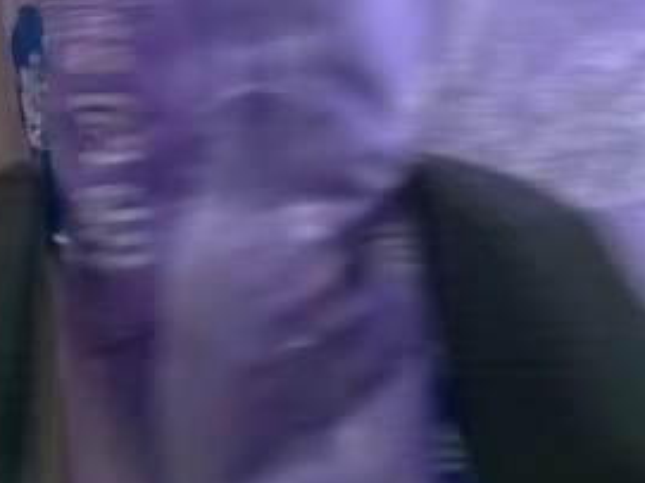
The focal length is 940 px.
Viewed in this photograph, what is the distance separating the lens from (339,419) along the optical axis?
0.091 metres

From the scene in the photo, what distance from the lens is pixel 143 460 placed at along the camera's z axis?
0.310ft

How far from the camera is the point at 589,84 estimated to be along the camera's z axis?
110mm

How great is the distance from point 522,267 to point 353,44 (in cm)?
2.4

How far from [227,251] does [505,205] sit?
2.6 centimetres

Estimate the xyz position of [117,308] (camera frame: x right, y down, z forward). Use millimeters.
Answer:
(-20, 7, 92)

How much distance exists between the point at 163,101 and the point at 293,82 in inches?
0.50

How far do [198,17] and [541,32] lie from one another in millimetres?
40

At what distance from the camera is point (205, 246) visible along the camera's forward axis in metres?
0.089

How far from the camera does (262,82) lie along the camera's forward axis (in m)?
0.087

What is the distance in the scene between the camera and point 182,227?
0.089 meters

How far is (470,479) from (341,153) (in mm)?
31

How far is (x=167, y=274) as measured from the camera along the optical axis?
9.0cm

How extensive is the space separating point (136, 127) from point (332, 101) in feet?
0.062

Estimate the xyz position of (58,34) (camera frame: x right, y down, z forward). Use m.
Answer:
(-0.026, -0.021, 0.090)

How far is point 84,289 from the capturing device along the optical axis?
9.2 centimetres

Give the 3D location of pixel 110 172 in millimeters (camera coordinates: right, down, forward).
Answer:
(-21, -7, 90)

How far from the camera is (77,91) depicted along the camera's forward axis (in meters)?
0.090
